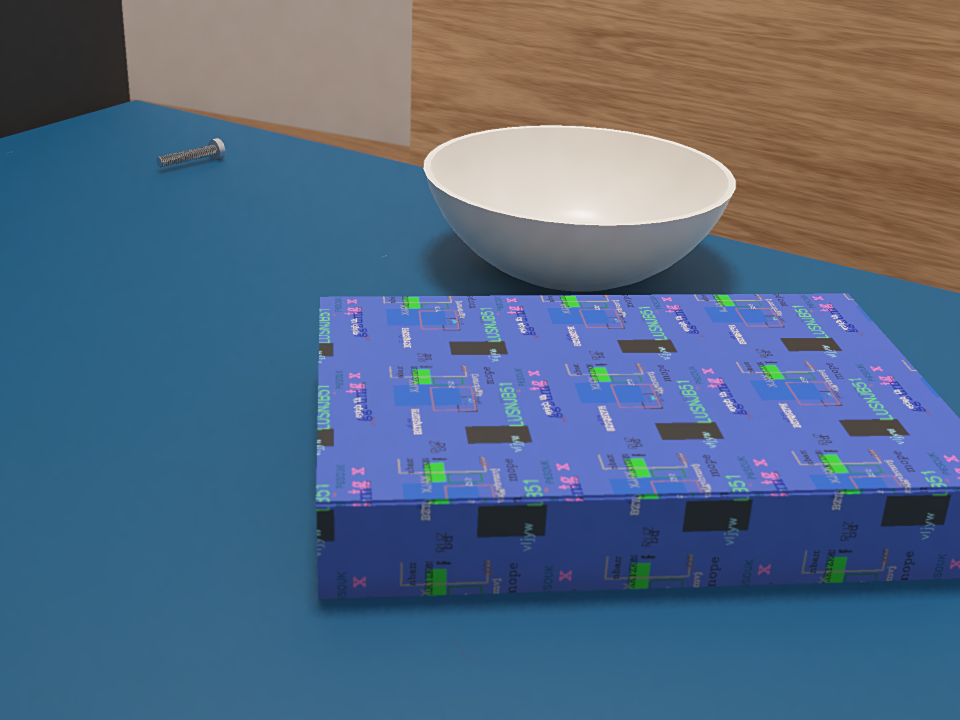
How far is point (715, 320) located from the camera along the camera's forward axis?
1.523 ft

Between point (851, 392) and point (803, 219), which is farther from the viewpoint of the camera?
point (803, 219)

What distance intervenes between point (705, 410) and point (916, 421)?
0.066 meters

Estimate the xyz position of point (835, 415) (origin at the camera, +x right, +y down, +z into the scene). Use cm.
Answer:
(11.2, 1.8, 40.3)

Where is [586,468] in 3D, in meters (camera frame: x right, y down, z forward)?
(0.031, 0.031, 0.368)

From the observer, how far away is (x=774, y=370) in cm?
43.0

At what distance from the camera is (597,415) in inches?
15.63

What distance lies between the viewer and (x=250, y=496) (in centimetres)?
40.7

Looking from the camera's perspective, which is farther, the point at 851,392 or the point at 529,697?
the point at 851,392

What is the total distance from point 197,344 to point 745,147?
571 millimetres

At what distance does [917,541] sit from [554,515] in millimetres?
109

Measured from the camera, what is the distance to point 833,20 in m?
0.888

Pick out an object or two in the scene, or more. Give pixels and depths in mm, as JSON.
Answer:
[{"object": "book", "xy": [624, 446], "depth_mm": 381}]

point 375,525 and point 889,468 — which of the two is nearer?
point 375,525

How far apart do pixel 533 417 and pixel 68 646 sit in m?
0.149

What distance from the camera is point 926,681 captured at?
0.340m

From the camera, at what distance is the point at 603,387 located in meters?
0.414

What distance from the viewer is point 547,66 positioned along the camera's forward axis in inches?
40.12
